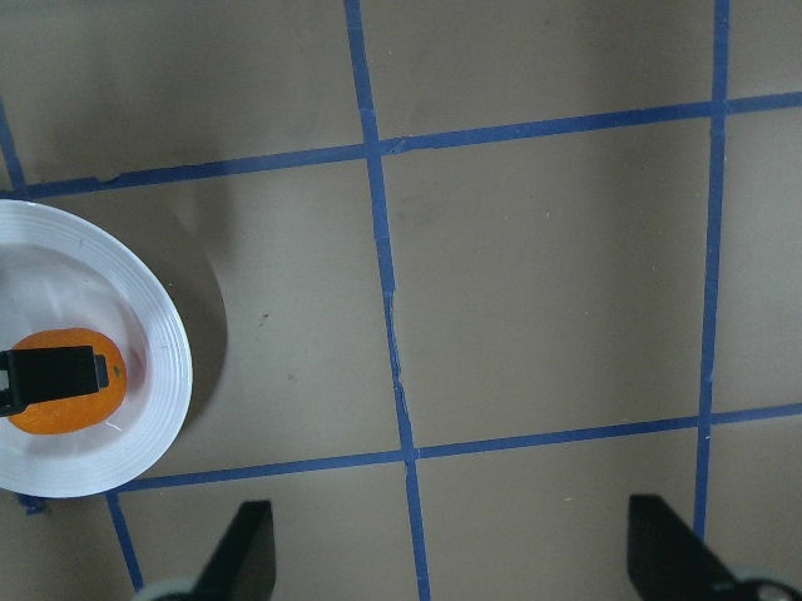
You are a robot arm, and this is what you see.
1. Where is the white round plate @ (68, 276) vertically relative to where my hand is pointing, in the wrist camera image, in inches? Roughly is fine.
Looks like 2 inches up.
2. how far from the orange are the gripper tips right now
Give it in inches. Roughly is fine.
12 inches in a straight line.
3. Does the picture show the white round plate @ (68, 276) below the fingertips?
No.
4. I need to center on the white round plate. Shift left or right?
From what I can see, left.
